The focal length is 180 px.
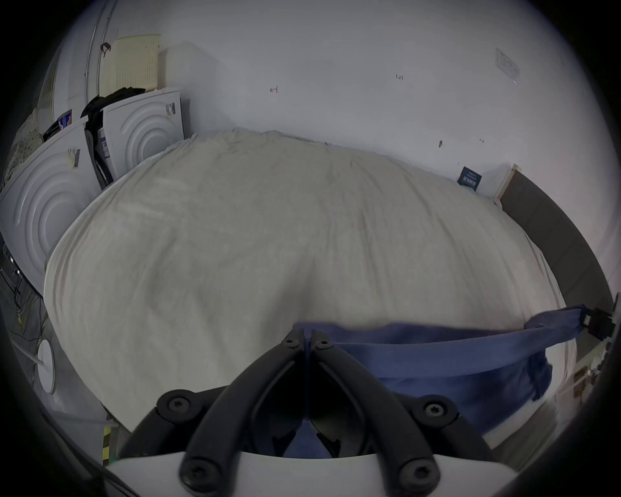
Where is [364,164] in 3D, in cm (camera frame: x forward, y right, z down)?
(65.1, 21.1, -33.1)

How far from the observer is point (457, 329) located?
0.21 metres

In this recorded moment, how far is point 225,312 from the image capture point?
8.01 inches

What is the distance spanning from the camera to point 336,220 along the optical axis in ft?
1.15

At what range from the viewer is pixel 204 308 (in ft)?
0.66

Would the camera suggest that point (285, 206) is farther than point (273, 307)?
Yes

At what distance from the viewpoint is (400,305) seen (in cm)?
24.1

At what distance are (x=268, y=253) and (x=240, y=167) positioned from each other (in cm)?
34.9

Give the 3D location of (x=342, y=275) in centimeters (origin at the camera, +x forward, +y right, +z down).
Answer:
(26.6, 4.6, 3.8)

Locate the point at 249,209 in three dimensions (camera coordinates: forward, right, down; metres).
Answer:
(0.346, -0.120, -0.080)

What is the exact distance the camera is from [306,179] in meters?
0.47

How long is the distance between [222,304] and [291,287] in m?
0.09

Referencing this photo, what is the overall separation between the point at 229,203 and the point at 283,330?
0.28m

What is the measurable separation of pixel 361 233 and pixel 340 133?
2.720 feet

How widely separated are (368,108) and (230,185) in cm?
85.4

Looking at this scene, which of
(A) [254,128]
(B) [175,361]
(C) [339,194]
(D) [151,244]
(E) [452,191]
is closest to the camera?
(B) [175,361]

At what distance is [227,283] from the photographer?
231mm

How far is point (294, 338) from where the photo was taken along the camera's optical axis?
0.312 ft

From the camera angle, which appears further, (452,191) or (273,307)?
(452,191)

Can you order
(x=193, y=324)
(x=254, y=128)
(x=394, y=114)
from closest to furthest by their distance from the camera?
(x=193, y=324), (x=394, y=114), (x=254, y=128)

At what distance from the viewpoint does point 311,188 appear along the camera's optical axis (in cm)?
43.1

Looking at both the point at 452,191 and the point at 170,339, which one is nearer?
the point at 170,339

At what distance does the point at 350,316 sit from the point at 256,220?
22.9 cm
